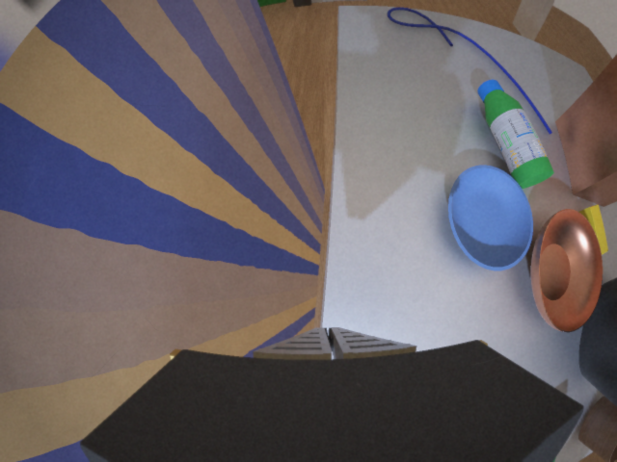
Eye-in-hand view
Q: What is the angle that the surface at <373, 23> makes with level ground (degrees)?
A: 0
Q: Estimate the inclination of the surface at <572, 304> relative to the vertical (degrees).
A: 56
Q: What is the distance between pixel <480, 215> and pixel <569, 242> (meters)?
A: 0.128
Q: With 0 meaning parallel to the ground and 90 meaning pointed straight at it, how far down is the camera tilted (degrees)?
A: 75
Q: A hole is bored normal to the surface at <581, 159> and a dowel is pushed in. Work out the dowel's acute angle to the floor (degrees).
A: 0
